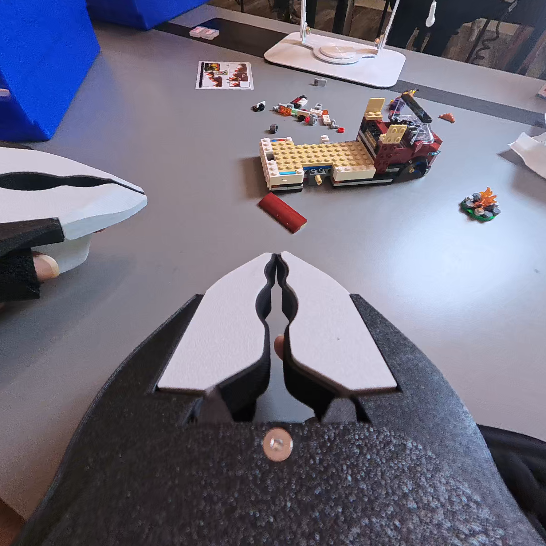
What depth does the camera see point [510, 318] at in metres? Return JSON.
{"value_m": 0.182}
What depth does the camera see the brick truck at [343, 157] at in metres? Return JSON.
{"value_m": 0.246}
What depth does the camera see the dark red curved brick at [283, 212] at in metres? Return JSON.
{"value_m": 0.225}
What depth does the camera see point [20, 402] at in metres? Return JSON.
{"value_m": 0.147}
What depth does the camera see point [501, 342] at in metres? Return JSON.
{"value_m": 0.172}
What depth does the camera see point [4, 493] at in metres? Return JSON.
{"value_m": 0.127}
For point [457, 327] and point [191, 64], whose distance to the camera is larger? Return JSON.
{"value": "point [191, 64]"}
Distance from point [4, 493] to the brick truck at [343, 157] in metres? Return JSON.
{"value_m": 0.327}
